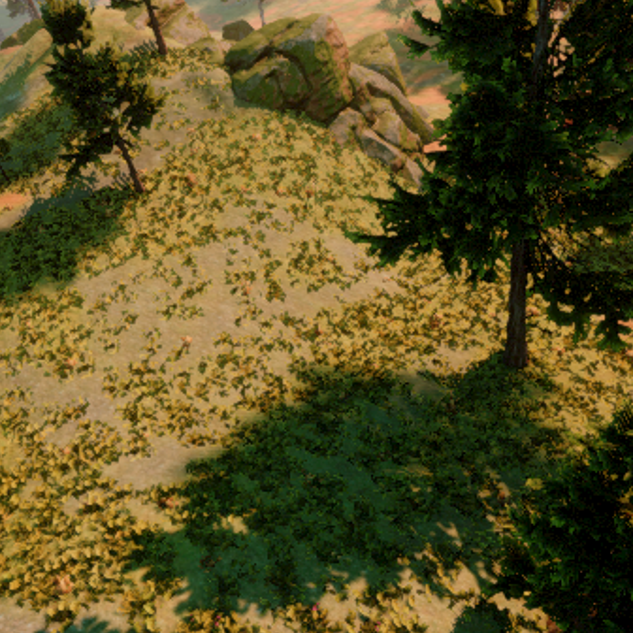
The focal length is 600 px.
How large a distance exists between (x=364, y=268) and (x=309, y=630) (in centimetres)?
1845

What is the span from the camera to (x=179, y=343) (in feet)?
72.7

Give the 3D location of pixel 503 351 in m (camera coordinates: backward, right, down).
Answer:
(-24.09, 6.65, 1.25)

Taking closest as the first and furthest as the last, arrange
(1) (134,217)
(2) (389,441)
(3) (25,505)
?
(3) (25,505) → (2) (389,441) → (1) (134,217)

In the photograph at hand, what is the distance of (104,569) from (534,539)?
9.25 meters

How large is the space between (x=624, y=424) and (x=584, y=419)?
1239cm

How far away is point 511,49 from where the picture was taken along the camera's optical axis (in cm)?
1566

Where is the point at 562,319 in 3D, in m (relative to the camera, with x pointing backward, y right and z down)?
(-19.01, 6.82, 0.05)

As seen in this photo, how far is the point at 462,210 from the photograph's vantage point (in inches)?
638

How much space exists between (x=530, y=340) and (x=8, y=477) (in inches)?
754

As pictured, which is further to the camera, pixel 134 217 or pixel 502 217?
pixel 134 217

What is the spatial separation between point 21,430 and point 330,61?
24301 millimetres

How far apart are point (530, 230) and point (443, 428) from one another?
6.69 metres

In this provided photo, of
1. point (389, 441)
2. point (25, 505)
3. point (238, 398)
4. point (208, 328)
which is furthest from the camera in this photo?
point (208, 328)

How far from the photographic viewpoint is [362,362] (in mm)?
23586

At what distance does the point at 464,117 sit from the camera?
14692 millimetres

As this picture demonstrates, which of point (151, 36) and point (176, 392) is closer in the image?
point (176, 392)

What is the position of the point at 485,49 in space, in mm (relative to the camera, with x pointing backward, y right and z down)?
(-17005, 4314, -7126)

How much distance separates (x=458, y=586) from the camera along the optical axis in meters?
15.2

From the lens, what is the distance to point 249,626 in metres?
12.8

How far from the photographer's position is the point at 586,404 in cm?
2201

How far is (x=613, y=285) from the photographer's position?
19293mm
